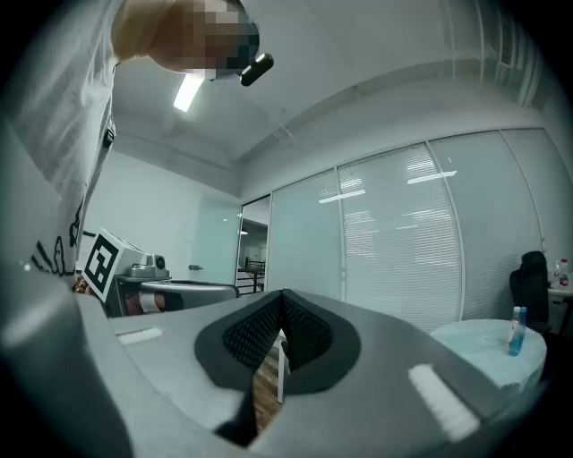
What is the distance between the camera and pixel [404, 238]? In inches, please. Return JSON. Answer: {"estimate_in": 49.7}
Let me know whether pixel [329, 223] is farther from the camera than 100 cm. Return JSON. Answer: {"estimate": true}
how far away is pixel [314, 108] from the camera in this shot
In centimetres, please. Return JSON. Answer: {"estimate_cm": 229.2}
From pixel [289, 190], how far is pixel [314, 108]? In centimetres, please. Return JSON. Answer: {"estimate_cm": 189.7}
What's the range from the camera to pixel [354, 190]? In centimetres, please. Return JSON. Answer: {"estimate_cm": 175.9}
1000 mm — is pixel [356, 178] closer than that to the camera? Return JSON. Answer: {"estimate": false}
